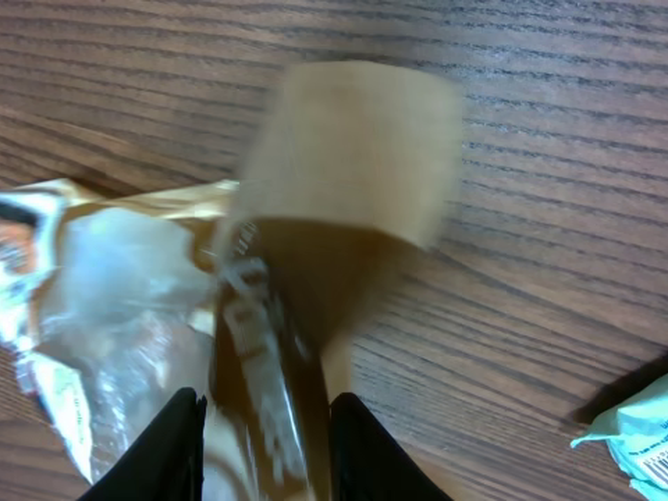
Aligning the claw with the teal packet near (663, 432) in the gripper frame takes 5.1 inches to the right and 1.9 inches down.
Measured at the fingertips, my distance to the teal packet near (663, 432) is 5.6 inches.
